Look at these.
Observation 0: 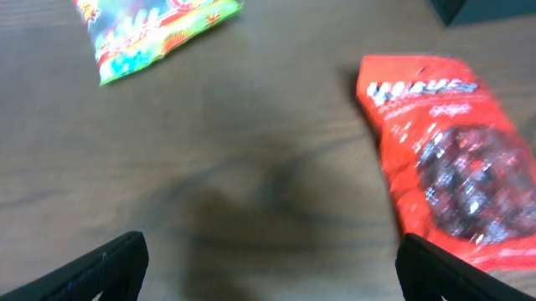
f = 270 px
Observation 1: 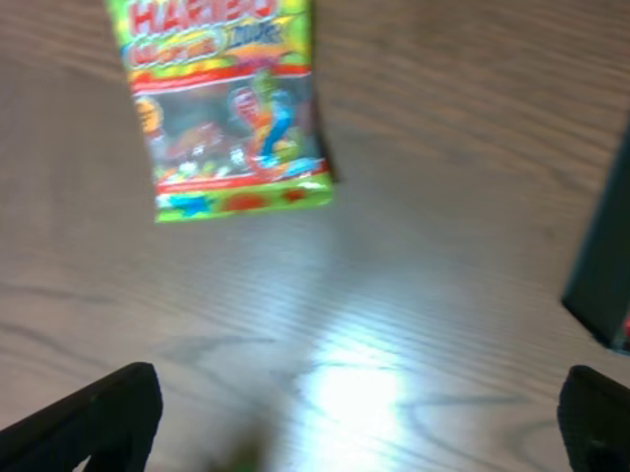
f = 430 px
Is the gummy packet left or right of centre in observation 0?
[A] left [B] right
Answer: [B]
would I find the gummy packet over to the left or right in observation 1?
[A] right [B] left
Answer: [B]
